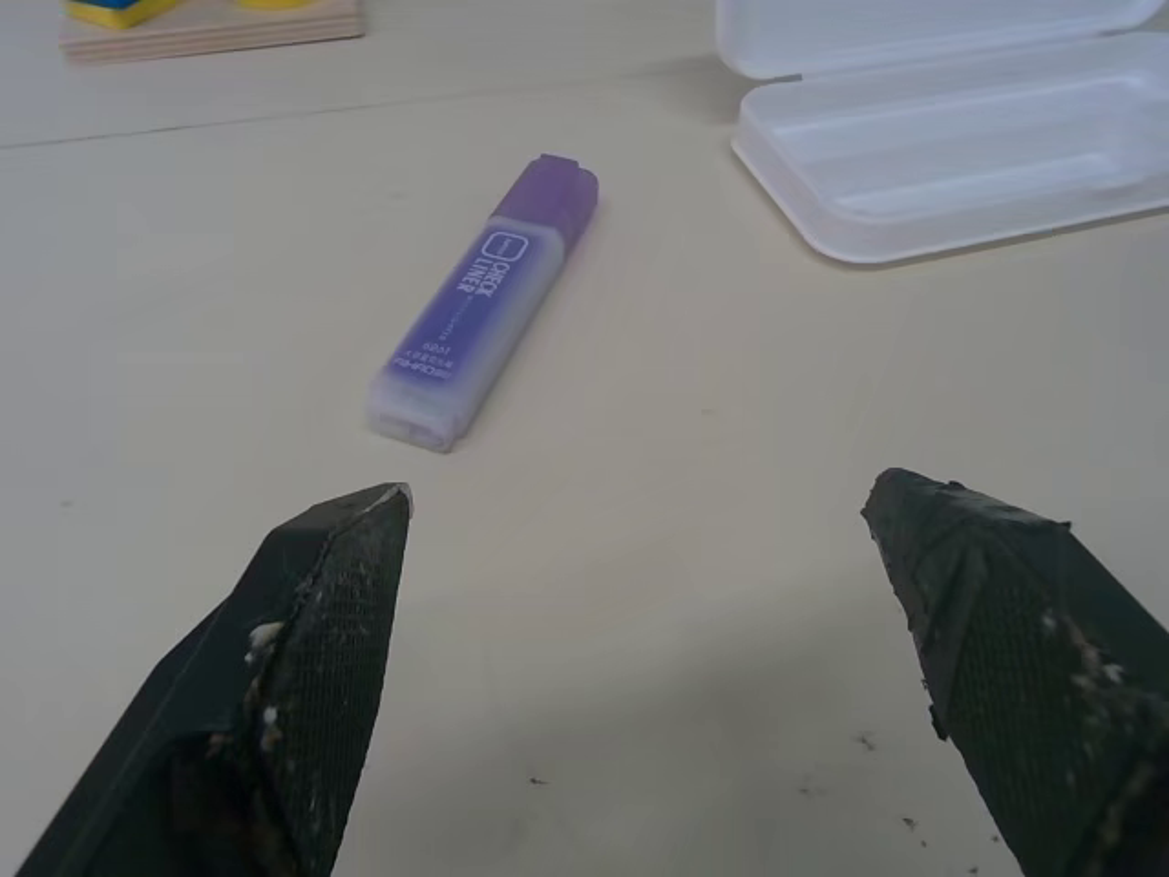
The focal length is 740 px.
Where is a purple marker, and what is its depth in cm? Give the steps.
Location: (483, 304)
Endpoints: (448, 277), (524, 331)
Size in pixels = √((524 - 448)² + (331 - 277)²) = 93 px
Physical size ≈ 2.6 cm
Distance = focal length × physical size / size in pixels = 740 × 2.6 / 93 = 20.7 cm
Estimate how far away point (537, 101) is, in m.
0.303
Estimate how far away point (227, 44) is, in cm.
33.2
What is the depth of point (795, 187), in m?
0.256
